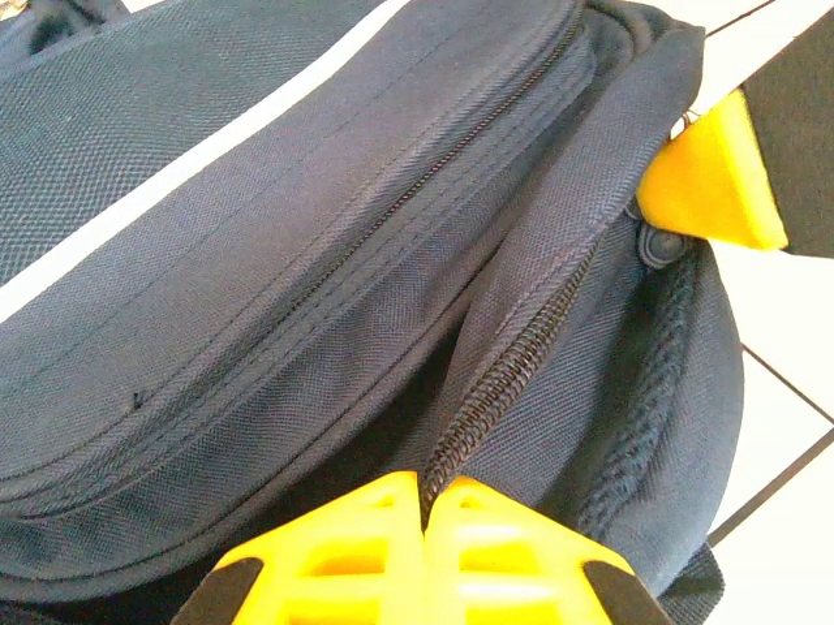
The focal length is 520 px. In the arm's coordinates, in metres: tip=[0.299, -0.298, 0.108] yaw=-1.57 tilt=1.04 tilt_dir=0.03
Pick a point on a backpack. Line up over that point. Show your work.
Backpack: at (329, 246)
Spot straight below the gripper: (422, 503)
Gap right in the picture: about -0.022 m
Gap up in the picture: about 0.060 m
Picture right, in the arm's axes = (cos(yaw), sin(yaw)) = (cos(-1.57), sin(-1.57)) = (0.001, -1.000)
Picture up, in the arm's axes = (-sin(yaw), cos(yaw)) = (1.000, 0.001)
Move = gap right * picture right + gap up * picture up = -0.022 * (0.001, -1.000) + 0.060 * (1.000, 0.001) = (0.060, 0.022) m
New position = tip + move = (0.299, -0.298) + (0.060, 0.022) = (0.359, -0.276) m
Distance to move = sqrt(0.060^2 + 0.022^2) = 0.064 m
Lined up already (within 0.02 m)? 0.064 >= 0.02, so no
